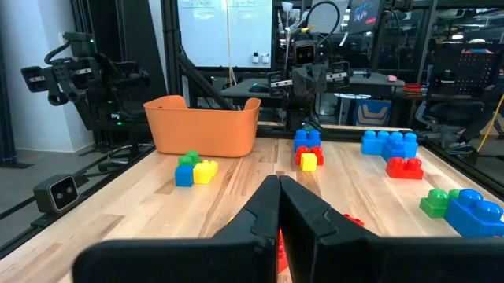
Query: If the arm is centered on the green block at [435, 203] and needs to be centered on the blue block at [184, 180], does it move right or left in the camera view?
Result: left
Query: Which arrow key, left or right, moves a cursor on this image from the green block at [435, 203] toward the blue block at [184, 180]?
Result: left
